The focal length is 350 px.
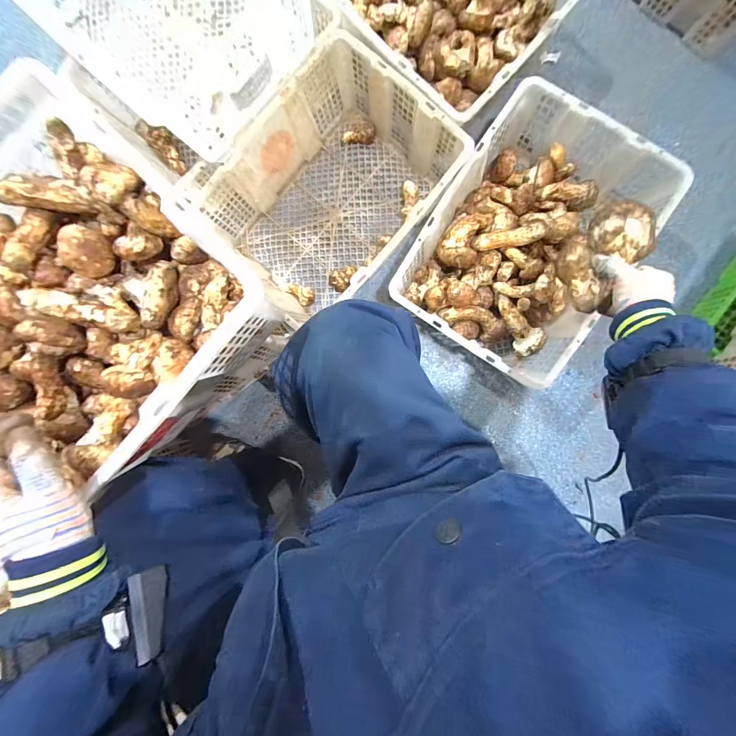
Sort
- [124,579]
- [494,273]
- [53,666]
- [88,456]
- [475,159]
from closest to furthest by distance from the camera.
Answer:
1. [53,666]
2. [124,579]
3. [88,456]
4. [475,159]
5. [494,273]

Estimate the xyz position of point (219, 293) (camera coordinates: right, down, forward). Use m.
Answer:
(-0.172, -0.086, 0.403)

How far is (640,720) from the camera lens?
10.4 cm

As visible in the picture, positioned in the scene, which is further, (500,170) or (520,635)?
(500,170)

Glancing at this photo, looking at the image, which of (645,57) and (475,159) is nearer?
(475,159)

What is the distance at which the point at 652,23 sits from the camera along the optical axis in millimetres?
743

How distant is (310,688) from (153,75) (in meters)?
0.94

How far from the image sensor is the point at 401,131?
2.447 feet

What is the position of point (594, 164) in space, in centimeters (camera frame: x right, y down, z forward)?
(45.1, -40.6, 69.2)

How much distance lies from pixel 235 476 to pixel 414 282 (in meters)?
0.51

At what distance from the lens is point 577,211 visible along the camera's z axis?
2.327 feet

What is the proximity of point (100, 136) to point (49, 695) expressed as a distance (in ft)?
1.53

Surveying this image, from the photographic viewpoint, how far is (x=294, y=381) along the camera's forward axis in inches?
15.60

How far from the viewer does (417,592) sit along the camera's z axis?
15.5 centimetres

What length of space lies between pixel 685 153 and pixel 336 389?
934 mm

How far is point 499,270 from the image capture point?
716 mm

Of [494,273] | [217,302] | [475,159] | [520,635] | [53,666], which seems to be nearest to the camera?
[520,635]

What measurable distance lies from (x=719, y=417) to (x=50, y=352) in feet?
2.13

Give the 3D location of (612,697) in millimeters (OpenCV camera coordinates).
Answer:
(76, 103, 108)

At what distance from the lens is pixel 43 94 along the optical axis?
35.0cm

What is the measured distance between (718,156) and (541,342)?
0.56m

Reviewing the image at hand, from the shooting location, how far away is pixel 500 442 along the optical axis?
79.5 centimetres

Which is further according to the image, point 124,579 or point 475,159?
point 475,159
